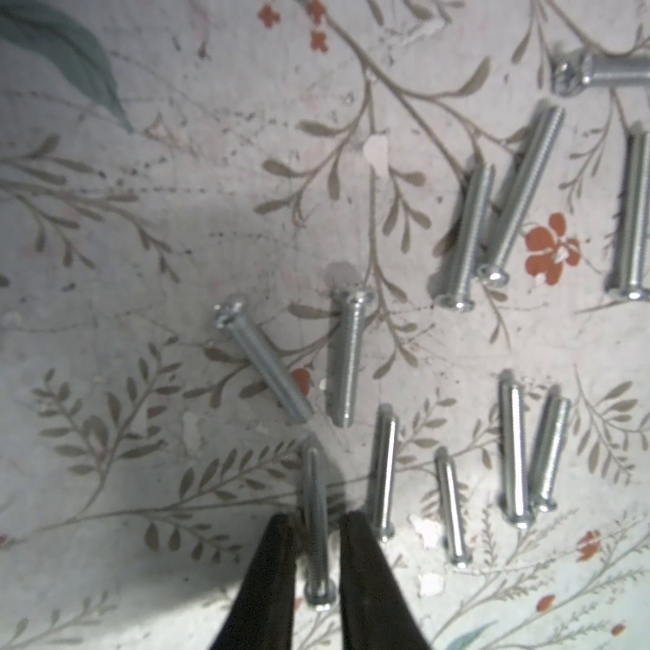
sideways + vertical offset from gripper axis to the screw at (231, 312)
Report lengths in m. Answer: 0.017 meters to the left and 0.056 meters up
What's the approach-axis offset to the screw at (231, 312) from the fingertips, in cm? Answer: 0.7 centimeters
